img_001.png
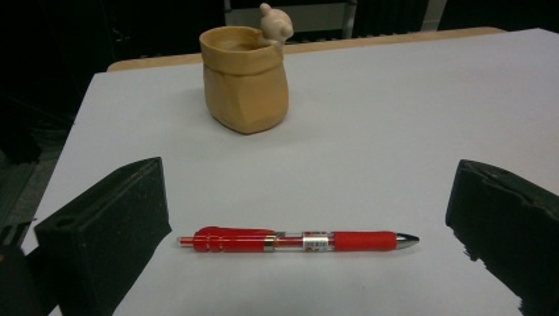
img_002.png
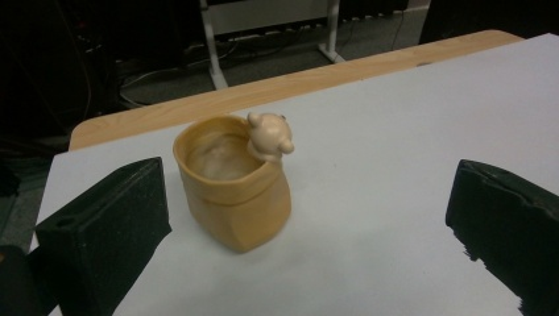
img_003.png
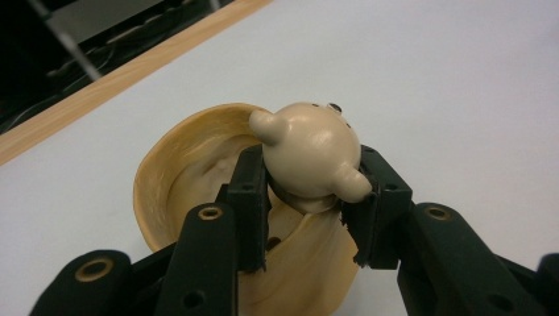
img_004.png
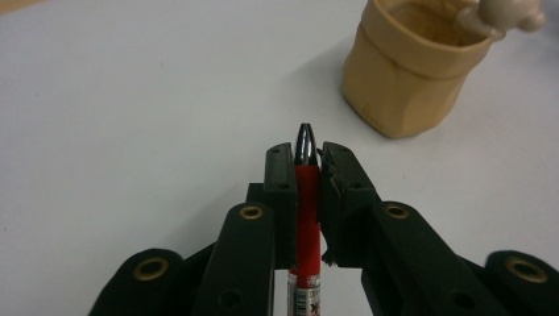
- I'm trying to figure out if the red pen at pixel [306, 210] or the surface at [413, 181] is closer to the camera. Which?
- The red pen at pixel [306, 210]
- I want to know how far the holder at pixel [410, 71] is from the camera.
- 16.4 cm
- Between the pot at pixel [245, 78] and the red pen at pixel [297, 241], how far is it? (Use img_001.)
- 14.1 cm
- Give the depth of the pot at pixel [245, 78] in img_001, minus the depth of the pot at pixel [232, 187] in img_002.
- 6.4 cm
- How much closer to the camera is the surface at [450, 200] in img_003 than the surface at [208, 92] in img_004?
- 6.0 cm
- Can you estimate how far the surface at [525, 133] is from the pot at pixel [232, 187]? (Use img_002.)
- 33.9 cm
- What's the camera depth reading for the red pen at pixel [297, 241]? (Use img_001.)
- 17.8 cm
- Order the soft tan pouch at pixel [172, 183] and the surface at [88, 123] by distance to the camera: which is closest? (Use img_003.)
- The soft tan pouch at pixel [172, 183]
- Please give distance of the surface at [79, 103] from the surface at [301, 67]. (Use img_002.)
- 115.2 cm
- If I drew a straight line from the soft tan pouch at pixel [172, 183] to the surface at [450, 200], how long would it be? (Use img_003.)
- 15.3 cm
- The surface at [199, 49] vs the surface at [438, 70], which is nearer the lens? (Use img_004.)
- The surface at [438, 70]
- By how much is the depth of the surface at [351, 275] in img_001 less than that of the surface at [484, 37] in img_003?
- 7.6 cm
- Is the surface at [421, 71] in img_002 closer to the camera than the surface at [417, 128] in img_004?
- No
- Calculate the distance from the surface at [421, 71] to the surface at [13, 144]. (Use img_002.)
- 136.7 cm
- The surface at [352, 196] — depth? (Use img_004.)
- 7.7 cm
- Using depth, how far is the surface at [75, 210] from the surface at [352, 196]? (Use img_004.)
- 17.0 cm
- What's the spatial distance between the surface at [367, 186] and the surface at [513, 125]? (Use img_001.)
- 19.7 cm
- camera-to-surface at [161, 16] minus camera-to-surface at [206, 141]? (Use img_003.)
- 172.0 cm
